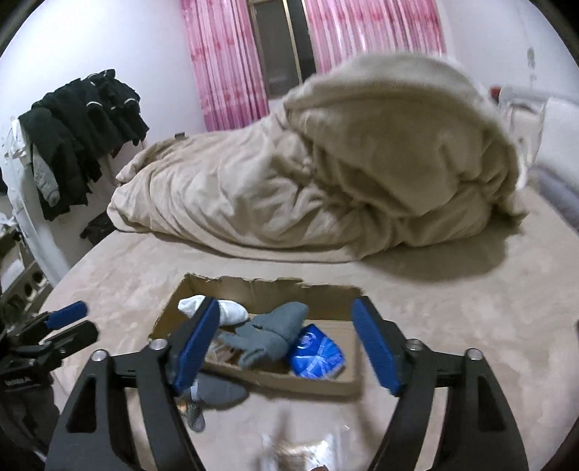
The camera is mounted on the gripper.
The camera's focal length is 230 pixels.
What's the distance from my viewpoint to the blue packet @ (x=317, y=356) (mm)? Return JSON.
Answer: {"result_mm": 230}
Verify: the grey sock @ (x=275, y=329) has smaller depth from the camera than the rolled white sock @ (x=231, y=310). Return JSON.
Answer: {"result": true}
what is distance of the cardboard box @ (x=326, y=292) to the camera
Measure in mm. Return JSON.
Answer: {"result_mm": 275}
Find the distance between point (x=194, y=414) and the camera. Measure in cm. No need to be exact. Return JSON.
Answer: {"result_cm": 18}
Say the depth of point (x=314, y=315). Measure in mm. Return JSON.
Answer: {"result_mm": 297}
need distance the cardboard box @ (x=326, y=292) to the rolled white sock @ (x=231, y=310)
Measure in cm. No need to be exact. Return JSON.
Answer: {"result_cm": 13}
